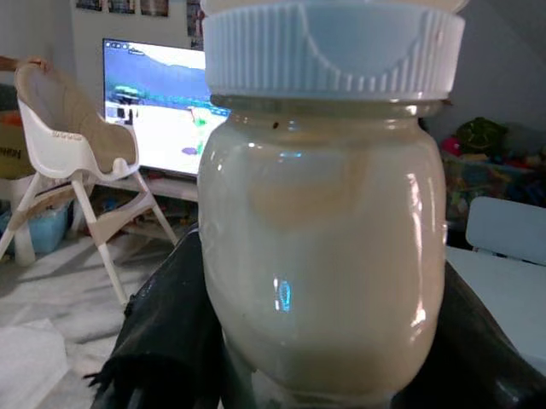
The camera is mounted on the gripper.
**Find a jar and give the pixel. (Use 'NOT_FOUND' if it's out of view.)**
(324, 230)

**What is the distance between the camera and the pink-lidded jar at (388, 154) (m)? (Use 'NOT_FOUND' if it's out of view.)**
NOT_FOUND

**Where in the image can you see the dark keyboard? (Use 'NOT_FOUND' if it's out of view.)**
NOT_FOUND

